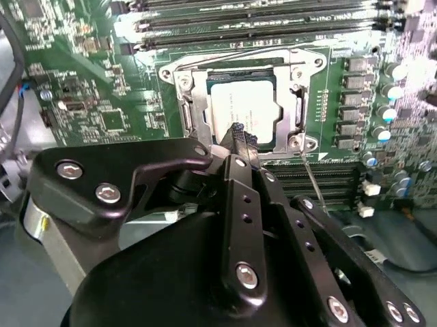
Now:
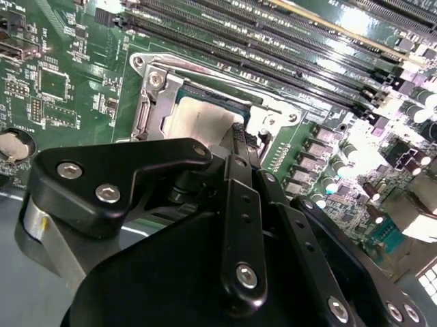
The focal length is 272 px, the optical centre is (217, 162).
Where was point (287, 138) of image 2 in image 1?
[321, 84]
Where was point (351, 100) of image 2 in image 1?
[371, 18]
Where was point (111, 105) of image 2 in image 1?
[160, 118]
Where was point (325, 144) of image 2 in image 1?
[363, 73]
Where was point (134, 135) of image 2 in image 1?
[186, 136]
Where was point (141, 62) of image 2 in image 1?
[168, 73]
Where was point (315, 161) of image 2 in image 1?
[359, 95]
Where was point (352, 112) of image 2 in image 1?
[378, 30]
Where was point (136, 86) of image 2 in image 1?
[173, 94]
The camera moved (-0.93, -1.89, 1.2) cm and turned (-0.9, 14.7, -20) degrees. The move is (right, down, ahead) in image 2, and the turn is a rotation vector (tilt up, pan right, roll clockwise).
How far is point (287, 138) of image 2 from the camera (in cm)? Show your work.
Same point in image 1: (321, 84)
Lens distortion: small
With the camera's turn undone = (321, 84) rotated by (0.9, -14.7, 20) degrees = (267, 111)
Disparity in y = 111 - 138 = -27 px
Pixels from centre = 111 - 162 = -51 px
Depth = (focal length * move down - pixels from centre * move ahead) / disparity = (272 * (-1.89) - (-51) * 1.2) / (-27) = (-514.08 - (-61.2)) / (-27) = -452.88 / (-27) = 16.8 cm
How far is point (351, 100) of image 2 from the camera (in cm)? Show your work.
Same point in image 1: (371, 18)
Lens distortion: small
With the camera's turn undone = (371, 18) rotated by (0.9, -14.7, 20) degrees = (325, 73)
Disparity in y = 73 - 100 = -27 px
Pixels from centre = 73 - 162 = -89 px
Depth = (focal length * move down - pixels from centre * move ahead) / disparity = (272 * (-1.89) - (-89) * 1.2) / (-27) = (-514.08 - (-106.8)) / (-27) = -407.28 / (-27) = 15.1 cm
